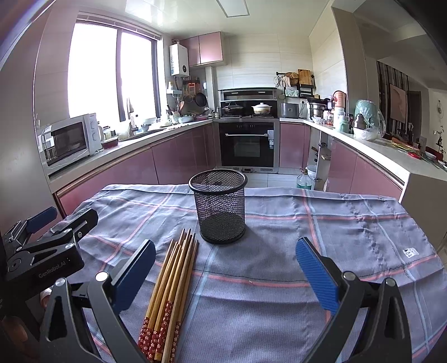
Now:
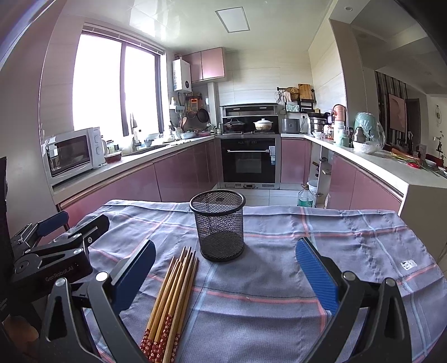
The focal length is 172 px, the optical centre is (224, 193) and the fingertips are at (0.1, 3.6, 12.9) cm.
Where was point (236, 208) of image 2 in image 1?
[237, 187]
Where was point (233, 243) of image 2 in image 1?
[234, 224]
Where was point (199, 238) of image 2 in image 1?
[199, 219]
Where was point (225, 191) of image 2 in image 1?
[226, 171]
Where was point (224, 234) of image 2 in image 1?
[225, 215]
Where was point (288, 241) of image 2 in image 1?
[290, 223]
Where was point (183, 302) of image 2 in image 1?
[184, 287]
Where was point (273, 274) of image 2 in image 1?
[276, 257]
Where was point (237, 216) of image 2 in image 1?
[238, 196]
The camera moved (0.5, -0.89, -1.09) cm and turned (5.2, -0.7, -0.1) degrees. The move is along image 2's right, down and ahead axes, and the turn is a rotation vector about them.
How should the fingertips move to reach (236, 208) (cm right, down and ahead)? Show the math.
Same point in image 1: (237, 187)
Lens distortion: small
Corrected for the turn = (237, 187) rotated by (-5.2, 0.7, 0.1) degrees = (239, 203)
Disparity in y = 203 - 208 = -5 px, too small to triangulate
Depth ≈ 25.0 cm
Right of the camera = (x - centre x) · depth / focal length = (236 - 224) · 25.0 / 172 = 1.7 cm
Down from the camera = (y - centre y) · depth / focal length = (208 - 193) · 25.0 / 172 = 2.2 cm
From the fingertips = (right, down, depth) - fingertips = (1.7, 2.2, 25.0) - (0.1, 3.6, 12.9) = (1.6, -1.4, 12.1) cm
If I closed now, would that point be between the fingertips? no
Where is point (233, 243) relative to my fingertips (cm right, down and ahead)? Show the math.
Same point in image 1: (234, 224)
Lens distortion: small
Corrected for the turn = (234, 224) rotated by (-5.2, 0.7, 0.1) degrees = (236, 240)
Disparity in x = 236 - 233 = 3 px, too small to triangulate
Depth ≈ 27.2 cm
Right of the camera ≈ 1.4 cm
Down from the camera ≈ 8.1 cm
From the fingertips = (right, down, depth) - fingertips = (1.4, 8.1, 27.2) - (0.1, 3.6, 12.9) = (1.3, 4.5, 14.3) cm
If I closed now, would that point be between the fingertips? no
